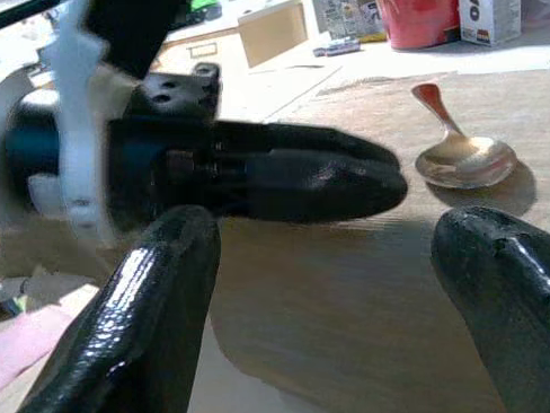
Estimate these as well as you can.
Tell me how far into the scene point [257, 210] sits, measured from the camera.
about 6.4 inches

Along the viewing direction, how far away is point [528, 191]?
about 6.8 inches

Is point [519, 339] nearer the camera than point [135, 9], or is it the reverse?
point [519, 339]

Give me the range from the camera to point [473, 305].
about 3.3 inches

